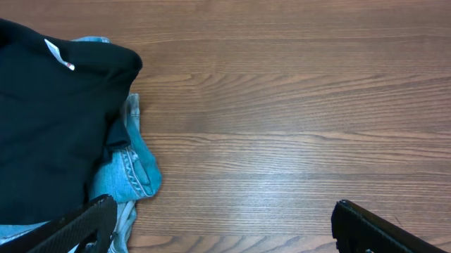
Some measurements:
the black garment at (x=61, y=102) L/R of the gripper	Left
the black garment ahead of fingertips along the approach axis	17.9 centimeters
